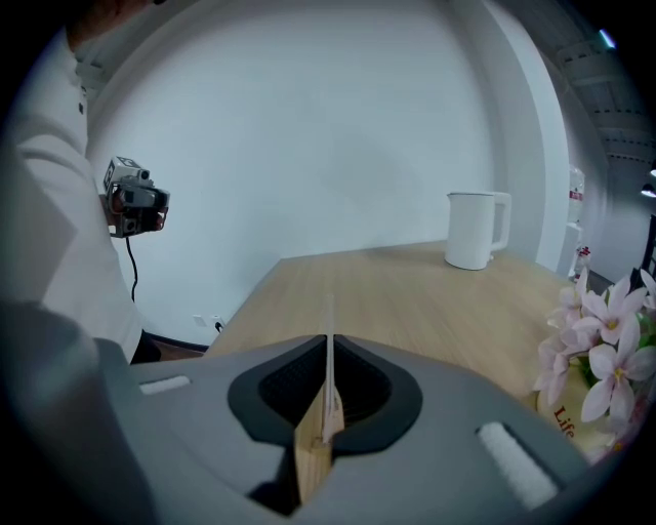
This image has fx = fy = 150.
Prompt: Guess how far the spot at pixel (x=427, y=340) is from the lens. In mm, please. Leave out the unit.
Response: 214

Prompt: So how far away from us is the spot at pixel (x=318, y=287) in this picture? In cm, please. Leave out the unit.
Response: 42.7

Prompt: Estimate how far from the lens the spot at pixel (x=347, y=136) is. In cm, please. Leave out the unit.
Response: 51.0

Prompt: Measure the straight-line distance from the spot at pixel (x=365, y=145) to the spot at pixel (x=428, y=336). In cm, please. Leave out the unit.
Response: 65.9

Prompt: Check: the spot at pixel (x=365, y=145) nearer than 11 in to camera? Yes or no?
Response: no

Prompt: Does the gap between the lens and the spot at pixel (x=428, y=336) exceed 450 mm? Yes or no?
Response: no

